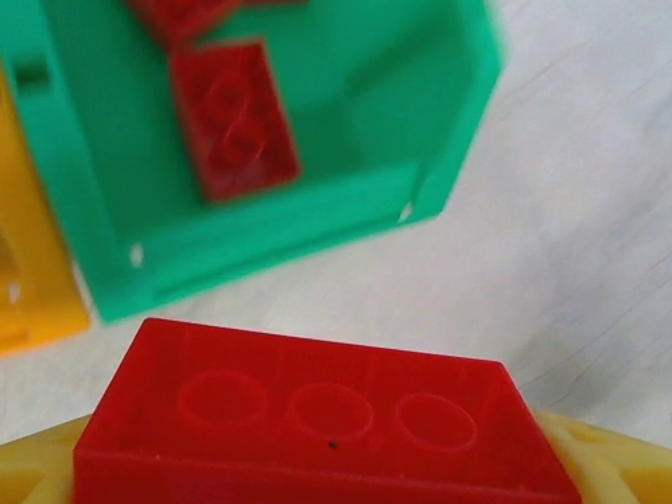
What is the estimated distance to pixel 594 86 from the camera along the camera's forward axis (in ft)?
0.86

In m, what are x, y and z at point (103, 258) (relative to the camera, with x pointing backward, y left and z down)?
(-0.128, 0.057, 0.001)

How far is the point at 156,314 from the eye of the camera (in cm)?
18.3

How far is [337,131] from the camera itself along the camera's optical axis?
0.680ft

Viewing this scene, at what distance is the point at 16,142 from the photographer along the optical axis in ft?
0.33

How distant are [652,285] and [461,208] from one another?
123mm

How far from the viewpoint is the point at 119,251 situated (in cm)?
13.0

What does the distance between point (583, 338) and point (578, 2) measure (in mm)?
165

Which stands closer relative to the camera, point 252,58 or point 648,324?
point 252,58

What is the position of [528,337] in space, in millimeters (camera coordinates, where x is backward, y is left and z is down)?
(-246, -89, 39)

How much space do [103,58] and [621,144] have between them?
0.798ft

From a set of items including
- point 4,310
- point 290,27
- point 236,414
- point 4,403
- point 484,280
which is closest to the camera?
point 236,414

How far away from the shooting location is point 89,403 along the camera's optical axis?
17.6cm

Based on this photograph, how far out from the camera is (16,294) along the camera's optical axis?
129 millimetres

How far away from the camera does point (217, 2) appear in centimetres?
17.1

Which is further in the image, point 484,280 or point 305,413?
point 484,280

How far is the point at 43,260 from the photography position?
0.398 ft

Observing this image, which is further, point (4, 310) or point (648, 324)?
point (648, 324)

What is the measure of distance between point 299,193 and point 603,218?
0.18 m

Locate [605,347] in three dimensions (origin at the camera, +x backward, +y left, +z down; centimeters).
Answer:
(-26.4, -13.3, 4.7)

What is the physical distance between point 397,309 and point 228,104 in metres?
0.11

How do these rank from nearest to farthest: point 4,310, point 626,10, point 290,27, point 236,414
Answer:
1. point 236,414
2. point 4,310
3. point 290,27
4. point 626,10

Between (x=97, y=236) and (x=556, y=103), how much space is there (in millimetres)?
220
